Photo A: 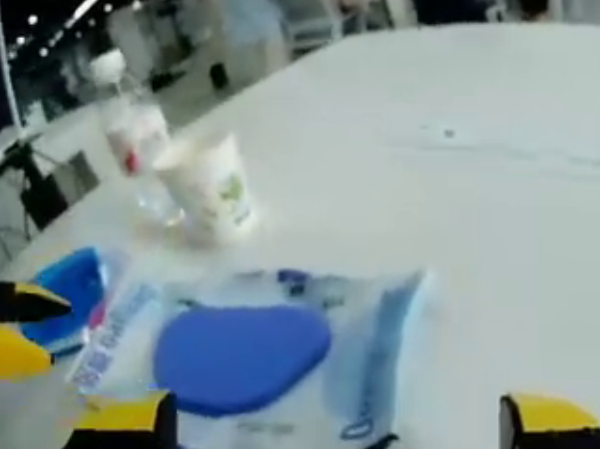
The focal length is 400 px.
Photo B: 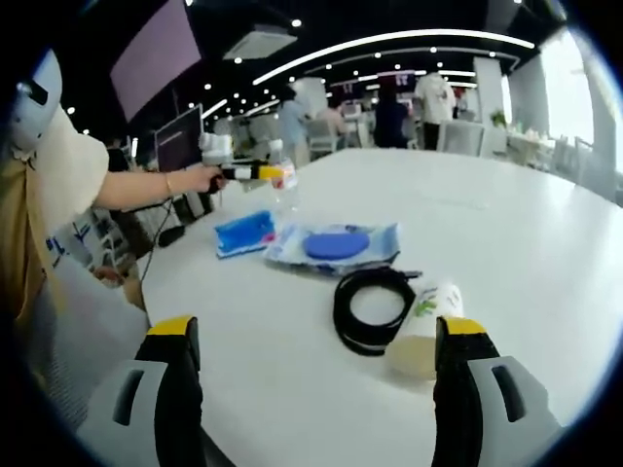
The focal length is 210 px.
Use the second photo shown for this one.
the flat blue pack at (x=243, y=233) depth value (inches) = 16
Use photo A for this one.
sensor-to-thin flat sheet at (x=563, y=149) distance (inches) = 11
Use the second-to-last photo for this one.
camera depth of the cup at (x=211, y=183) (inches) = 11
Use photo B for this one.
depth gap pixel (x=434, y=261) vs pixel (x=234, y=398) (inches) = 5
